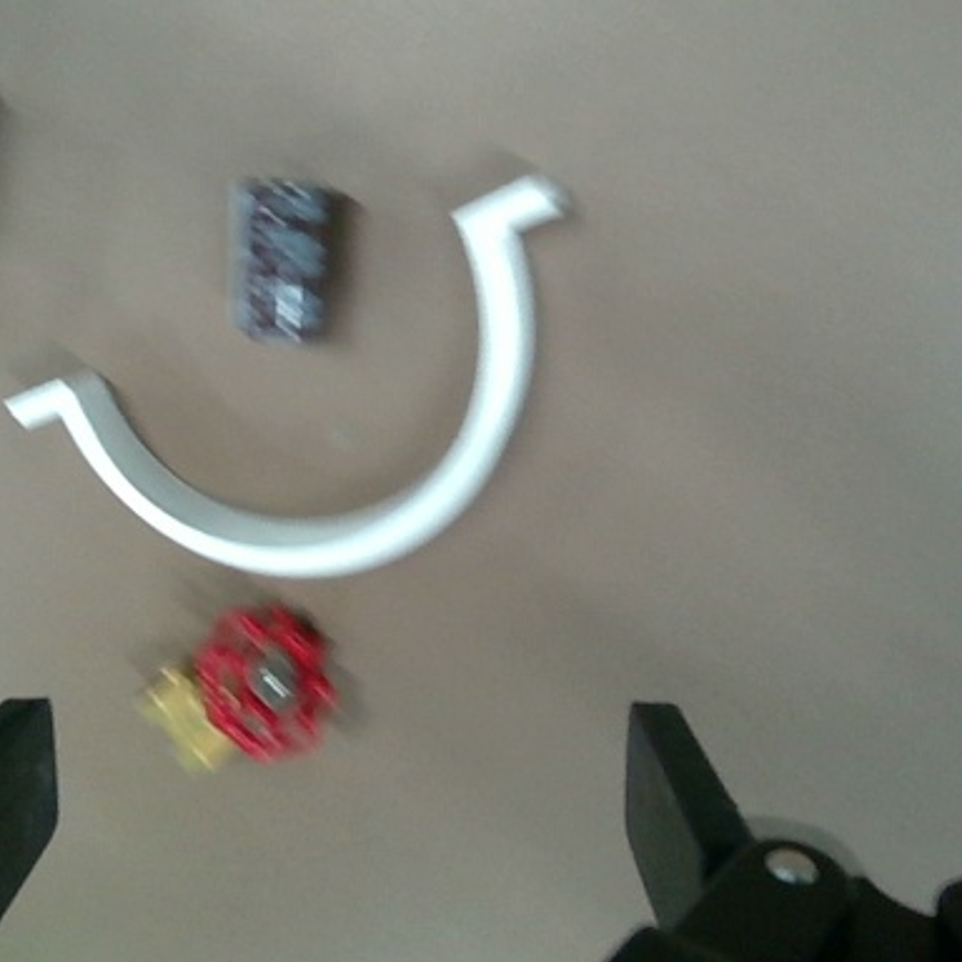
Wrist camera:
1. Rotating the image by a full turn, which half holds the red valve, left or right?
left
2. If this photo were flipped horizontally, which side would the red valve be on, right or left?
right
